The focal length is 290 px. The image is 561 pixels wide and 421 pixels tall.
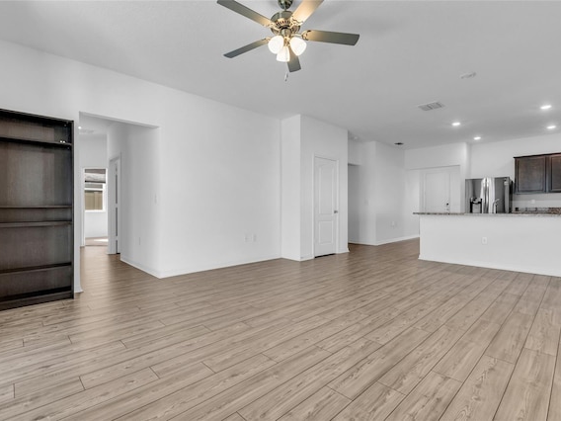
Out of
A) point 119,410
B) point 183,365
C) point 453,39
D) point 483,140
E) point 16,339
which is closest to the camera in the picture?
point 119,410

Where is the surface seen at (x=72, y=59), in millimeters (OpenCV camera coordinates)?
(-2537, -1836, 3548)

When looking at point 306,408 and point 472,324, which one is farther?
point 472,324

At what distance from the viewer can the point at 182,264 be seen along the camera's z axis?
4.56 meters

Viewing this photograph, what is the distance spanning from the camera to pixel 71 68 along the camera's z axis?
3.55 m

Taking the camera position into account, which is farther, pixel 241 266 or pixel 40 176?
pixel 241 266

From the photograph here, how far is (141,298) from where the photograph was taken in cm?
338

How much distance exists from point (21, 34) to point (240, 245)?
3930 millimetres

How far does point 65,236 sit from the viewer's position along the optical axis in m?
3.56

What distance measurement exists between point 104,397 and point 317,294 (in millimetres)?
2394

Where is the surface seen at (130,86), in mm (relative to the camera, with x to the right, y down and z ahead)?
(-2068, -1711, 4031)

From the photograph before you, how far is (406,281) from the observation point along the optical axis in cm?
421

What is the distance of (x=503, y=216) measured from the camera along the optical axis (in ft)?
16.7

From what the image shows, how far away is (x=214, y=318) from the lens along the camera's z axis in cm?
280

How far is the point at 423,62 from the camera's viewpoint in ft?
12.0

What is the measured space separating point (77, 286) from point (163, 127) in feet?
7.95

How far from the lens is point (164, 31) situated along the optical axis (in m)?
2.96

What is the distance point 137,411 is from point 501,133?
8.71 m

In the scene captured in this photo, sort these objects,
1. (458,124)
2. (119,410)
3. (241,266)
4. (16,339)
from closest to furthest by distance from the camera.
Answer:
(119,410) < (16,339) < (241,266) < (458,124)

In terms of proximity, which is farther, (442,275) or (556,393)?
(442,275)

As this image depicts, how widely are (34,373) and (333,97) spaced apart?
15.7 ft

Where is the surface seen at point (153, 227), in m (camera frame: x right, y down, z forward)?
(-1.95, 0.26, 4.48)

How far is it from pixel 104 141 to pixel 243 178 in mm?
5177
